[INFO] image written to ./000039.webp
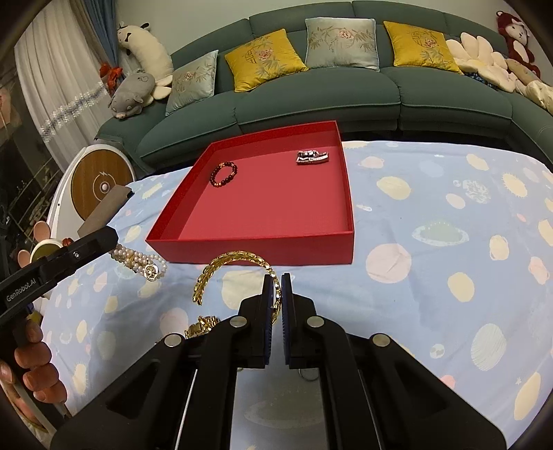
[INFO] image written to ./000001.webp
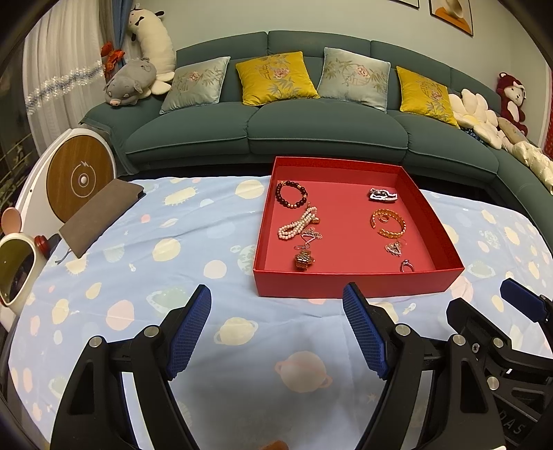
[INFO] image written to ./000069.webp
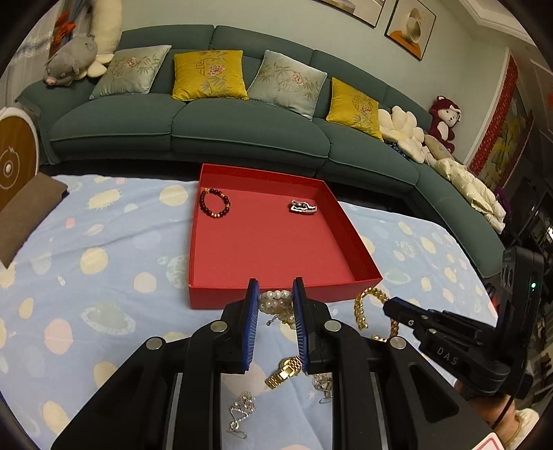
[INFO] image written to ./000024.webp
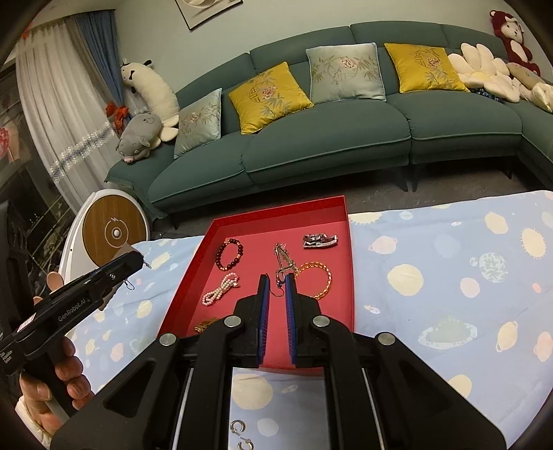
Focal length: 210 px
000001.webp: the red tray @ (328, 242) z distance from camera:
0.278 m
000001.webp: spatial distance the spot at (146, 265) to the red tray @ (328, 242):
0.252 m
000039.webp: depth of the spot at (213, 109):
0.892 m
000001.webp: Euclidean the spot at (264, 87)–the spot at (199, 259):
1.072 m
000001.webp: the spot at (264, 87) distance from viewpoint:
0.959 m
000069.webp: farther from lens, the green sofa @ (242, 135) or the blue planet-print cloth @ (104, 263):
the green sofa
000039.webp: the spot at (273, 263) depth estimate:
0.214 m
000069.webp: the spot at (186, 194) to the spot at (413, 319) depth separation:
0.187 m
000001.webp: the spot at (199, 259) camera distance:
0.264 m
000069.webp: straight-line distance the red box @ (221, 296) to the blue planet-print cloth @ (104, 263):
0.169 m
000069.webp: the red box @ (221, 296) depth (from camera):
0.199 m
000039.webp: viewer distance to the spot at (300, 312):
0.090 m
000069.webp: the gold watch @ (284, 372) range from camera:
0.186 m
